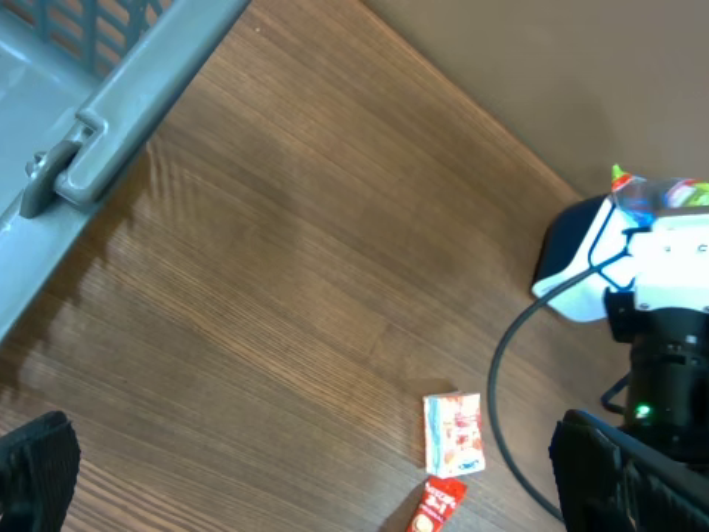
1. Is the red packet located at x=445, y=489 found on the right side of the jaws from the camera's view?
Yes
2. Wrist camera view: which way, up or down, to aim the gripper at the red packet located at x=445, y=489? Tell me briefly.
Go down to aim at the red packet located at x=445, y=489.
